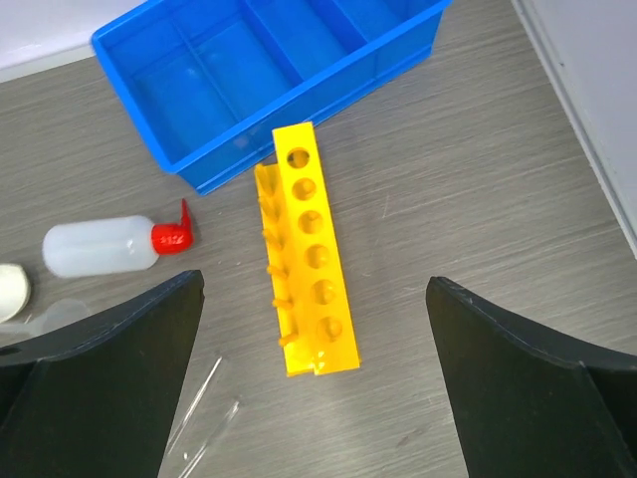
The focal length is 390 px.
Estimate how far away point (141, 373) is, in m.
0.100
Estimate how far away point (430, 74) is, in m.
0.477
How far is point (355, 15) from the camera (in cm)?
49.7
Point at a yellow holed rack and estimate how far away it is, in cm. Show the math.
Location: (317, 341)
Opposite edges: (276, 129), (324, 374)
Apparent size = sqrt((324 - 276)**2 + (374 - 129)**2) = 250 px
True size ~ 22.5 cm
Depth = focal length * true size / apparent size = 390 * 22.5 / 250 = 35.1 cm
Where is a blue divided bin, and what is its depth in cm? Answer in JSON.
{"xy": [217, 87], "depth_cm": 45.4}
